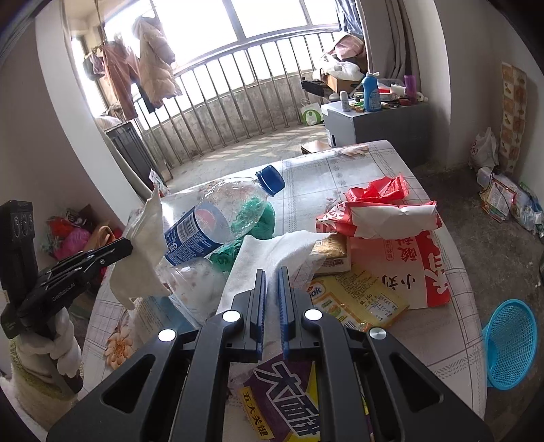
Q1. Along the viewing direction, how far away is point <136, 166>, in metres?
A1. approximately 1.413 metres

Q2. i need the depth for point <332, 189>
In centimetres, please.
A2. approximately 35.2 centimetres

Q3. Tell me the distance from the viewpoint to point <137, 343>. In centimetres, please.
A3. approximately 23.1 centimetres

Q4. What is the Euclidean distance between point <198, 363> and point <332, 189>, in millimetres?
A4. approximately 344 millimetres

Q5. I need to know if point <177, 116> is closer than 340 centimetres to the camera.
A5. yes

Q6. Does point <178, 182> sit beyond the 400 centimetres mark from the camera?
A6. no

